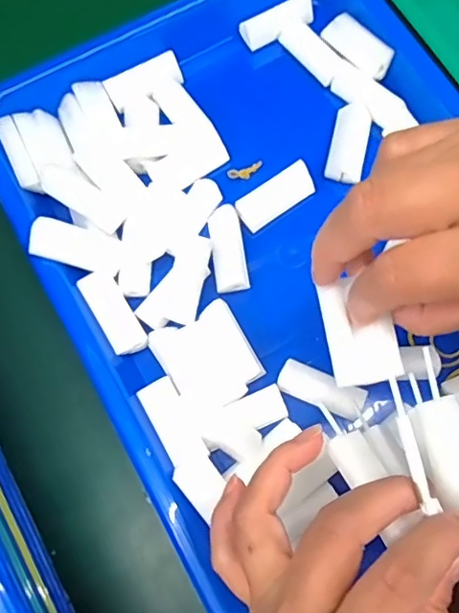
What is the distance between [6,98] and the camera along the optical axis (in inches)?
12.91

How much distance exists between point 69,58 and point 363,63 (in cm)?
17.5

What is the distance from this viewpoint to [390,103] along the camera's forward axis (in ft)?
1.044

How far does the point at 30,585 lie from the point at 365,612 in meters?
0.144

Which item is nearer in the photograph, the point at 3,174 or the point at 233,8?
the point at 3,174

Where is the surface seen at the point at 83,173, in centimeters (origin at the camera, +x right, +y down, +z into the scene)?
(-8.0, -7.4, 31.9)

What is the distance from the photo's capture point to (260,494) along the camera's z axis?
0.656 ft

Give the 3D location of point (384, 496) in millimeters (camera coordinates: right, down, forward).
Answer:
(56, 68, 185)

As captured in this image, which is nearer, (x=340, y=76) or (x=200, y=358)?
(x=200, y=358)

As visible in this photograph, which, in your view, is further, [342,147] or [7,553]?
[342,147]

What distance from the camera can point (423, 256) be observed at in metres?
0.165

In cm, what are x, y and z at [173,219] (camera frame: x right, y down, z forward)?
(-3.0, -4.9, 31.6)

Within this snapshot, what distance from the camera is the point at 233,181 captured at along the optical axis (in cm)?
32.3

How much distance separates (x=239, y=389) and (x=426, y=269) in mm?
137

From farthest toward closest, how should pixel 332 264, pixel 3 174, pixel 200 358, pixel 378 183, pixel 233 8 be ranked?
pixel 233 8, pixel 3 174, pixel 200 358, pixel 332 264, pixel 378 183

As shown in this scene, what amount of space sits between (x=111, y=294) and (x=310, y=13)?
0.216 meters

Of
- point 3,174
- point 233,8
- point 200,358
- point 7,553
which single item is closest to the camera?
point 7,553

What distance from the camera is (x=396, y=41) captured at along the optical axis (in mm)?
321

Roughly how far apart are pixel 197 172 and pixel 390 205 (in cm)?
17.5

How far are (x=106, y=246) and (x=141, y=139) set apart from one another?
69 mm

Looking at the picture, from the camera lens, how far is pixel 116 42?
351 mm

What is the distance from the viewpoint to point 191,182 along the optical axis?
0.321m

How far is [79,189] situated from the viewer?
0.316 metres
